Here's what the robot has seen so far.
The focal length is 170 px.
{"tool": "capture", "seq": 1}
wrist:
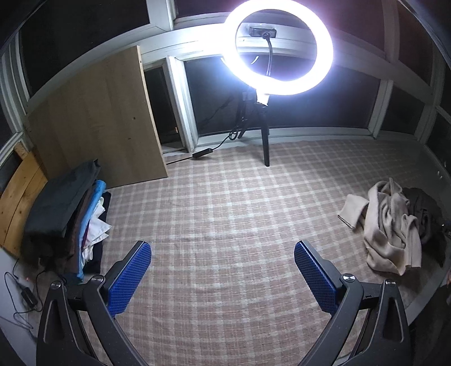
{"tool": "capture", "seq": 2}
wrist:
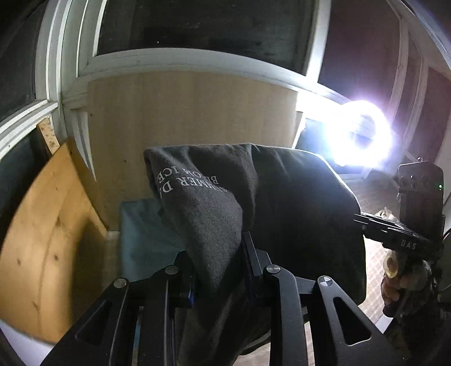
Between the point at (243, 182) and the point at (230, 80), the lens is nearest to the point at (243, 182).
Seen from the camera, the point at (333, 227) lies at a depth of 15.2 centimeters.
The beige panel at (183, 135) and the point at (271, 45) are 36.3 centimeters apart.
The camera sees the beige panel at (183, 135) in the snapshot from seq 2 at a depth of 36.7 centimeters.
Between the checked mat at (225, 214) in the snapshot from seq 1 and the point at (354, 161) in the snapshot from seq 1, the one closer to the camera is the checked mat at (225, 214) in the snapshot from seq 1.
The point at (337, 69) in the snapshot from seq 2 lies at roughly 40.9 centimeters from the camera.
